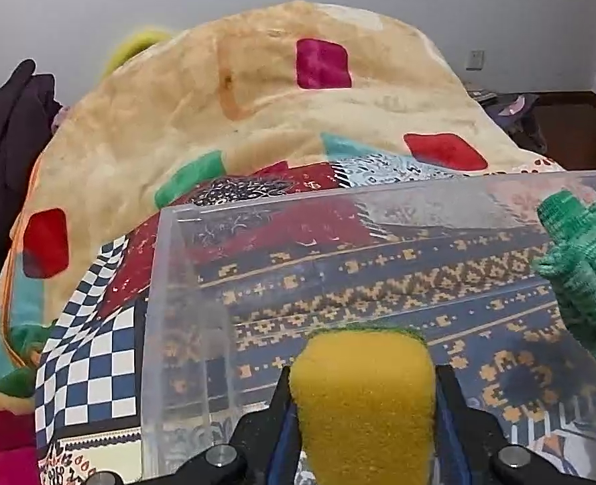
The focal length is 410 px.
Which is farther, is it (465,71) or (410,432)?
(465,71)

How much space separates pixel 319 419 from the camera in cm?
9.6

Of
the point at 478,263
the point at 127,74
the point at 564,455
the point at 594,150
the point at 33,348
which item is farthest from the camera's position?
the point at 594,150

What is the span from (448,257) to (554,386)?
10.3 centimetres

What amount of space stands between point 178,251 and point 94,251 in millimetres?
369

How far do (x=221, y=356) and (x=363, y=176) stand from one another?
22.3cm

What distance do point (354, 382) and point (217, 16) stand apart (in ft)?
4.673

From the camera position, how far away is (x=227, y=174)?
0.442 m

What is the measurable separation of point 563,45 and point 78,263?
213.0cm

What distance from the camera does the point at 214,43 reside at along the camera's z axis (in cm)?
57.1

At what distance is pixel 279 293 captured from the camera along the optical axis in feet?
0.756

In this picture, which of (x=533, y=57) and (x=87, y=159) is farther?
(x=533, y=57)

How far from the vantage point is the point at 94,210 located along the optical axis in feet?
1.596

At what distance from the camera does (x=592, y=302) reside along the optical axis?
0.108 metres

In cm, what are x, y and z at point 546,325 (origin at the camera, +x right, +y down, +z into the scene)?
(14.0, 4.6, 20.0)

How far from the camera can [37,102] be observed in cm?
63.7

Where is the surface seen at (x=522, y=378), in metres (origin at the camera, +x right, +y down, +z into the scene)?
(0.111, 0.067, 0.176)

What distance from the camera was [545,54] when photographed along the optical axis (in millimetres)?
1568

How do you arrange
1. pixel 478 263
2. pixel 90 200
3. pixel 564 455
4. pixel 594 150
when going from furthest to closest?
1. pixel 594 150
2. pixel 90 200
3. pixel 478 263
4. pixel 564 455

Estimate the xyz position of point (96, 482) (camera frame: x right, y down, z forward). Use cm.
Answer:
(-4.3, 4.7, 6.6)

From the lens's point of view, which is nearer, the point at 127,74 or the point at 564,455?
the point at 564,455

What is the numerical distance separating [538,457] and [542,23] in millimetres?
2033

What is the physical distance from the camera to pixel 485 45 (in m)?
1.502
